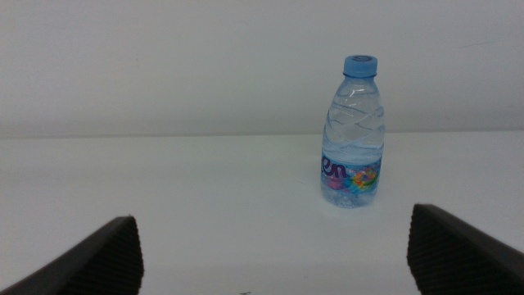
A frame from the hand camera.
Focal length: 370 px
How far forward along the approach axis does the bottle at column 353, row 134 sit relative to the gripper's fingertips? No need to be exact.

Roughly 26 centimetres ahead of the tips.

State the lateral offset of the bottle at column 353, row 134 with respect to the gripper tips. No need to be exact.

Looks like 9 centimetres to the right.

